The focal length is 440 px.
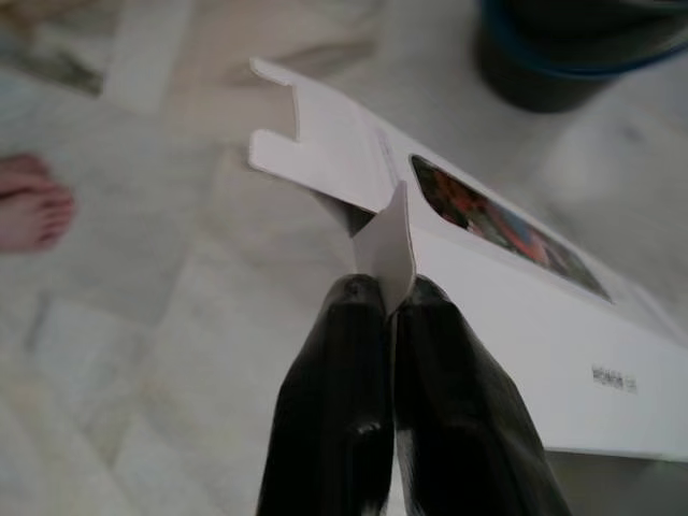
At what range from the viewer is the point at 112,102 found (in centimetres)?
83.3

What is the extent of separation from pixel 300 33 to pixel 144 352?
0.628m

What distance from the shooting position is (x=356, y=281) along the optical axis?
8.3 centimetres

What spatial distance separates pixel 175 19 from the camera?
84.1 centimetres

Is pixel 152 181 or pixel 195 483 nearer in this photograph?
pixel 195 483

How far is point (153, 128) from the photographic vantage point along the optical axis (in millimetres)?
812

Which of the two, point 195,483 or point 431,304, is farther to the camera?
point 195,483

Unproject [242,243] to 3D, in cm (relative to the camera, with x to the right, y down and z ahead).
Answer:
(-17.1, -2.1, 69.4)

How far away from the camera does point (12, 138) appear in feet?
2.761

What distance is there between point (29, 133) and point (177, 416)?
632mm

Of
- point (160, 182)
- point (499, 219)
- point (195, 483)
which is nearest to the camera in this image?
point (499, 219)

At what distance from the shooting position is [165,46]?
2.742ft

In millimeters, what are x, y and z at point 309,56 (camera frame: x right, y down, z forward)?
(-75, -372, 803)

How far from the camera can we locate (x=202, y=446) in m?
0.648

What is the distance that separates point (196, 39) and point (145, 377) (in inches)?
24.73

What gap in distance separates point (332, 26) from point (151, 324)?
62.3 centimetres

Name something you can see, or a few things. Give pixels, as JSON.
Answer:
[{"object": "white carton", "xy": [515, 324]}]

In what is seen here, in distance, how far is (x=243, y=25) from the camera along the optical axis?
82.4cm
